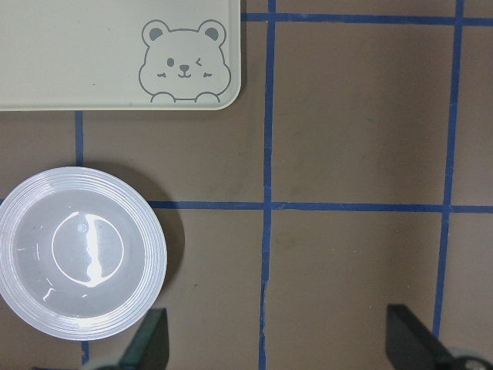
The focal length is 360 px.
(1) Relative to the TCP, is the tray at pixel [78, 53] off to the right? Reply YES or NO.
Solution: NO.
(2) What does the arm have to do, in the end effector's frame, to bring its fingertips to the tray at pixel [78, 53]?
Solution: Left by 22.6 centimeters / up by 19.0 centimeters / forward by 31.1 centimeters.
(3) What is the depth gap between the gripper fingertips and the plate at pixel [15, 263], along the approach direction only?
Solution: 28.7 centimeters.
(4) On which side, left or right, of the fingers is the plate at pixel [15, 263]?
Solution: Left.
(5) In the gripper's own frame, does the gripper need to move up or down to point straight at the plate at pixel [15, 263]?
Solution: Down.
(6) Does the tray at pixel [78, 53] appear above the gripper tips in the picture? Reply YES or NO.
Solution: YES.
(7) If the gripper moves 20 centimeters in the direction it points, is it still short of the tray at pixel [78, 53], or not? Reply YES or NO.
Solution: YES.
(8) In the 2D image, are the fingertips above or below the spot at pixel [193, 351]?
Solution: Above.
